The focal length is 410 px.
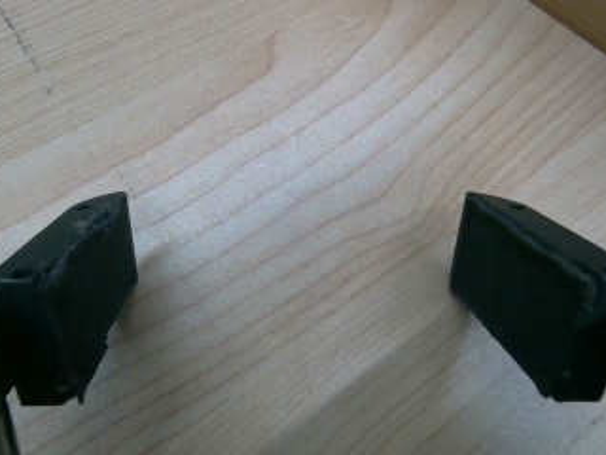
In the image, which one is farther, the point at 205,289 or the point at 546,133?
the point at 546,133

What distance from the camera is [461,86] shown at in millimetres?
132

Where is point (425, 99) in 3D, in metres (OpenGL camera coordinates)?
(0.037, 0.039, -0.129)

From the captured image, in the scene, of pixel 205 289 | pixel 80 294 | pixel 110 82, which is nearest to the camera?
pixel 80 294

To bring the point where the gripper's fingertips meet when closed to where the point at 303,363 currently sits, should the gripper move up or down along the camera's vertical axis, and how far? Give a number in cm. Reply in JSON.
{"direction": "down", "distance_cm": 2.9}

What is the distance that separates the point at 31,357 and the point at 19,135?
0.080 meters

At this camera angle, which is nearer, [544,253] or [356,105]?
[544,253]

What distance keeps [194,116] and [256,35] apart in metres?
0.038

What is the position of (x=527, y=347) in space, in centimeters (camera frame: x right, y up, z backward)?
(3.8, -2.1, -7.4)

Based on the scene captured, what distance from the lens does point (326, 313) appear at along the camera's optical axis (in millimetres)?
98

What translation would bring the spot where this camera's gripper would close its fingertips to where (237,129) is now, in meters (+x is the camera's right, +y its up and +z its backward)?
(-0.019, 0.030, -0.006)

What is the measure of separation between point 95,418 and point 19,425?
1.5 centimetres

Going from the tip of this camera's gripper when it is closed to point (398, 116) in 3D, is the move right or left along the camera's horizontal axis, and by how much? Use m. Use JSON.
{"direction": "right", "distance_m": 0.028}

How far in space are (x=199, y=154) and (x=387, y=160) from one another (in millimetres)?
53

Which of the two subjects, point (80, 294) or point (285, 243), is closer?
point (80, 294)

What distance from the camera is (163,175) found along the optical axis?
0.109 m

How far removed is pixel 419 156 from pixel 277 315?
61 millimetres

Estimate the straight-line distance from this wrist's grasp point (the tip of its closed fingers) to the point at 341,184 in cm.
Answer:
1.7

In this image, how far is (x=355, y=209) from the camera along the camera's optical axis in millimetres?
111

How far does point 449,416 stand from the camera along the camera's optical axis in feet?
0.301

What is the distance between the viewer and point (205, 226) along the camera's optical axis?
104mm

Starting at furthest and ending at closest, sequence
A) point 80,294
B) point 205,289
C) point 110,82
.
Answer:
point 110,82 > point 205,289 > point 80,294

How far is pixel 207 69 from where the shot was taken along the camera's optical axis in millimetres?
126

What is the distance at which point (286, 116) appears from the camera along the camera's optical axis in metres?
0.121

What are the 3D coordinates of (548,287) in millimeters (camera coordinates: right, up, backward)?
(39, -10, -70)

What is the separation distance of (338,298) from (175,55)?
3.58 inches

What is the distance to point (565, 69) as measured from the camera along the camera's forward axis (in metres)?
0.139
